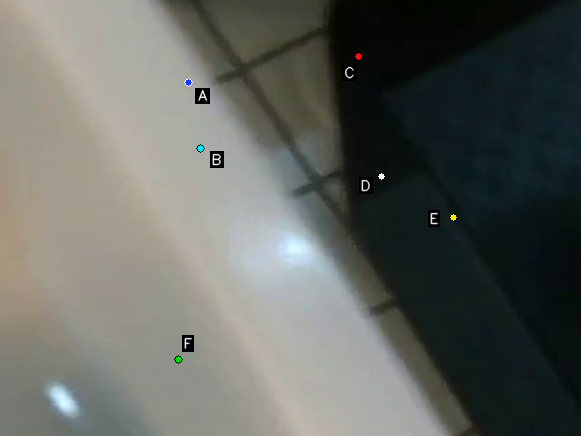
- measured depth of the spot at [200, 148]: 19.3 cm
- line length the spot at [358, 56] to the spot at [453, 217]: 5.7 cm
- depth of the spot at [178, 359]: 21.1 cm
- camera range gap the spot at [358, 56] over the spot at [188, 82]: 15.3 cm
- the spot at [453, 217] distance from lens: 32.5 cm
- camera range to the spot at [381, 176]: 32.8 cm
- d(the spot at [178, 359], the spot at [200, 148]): 3.9 cm
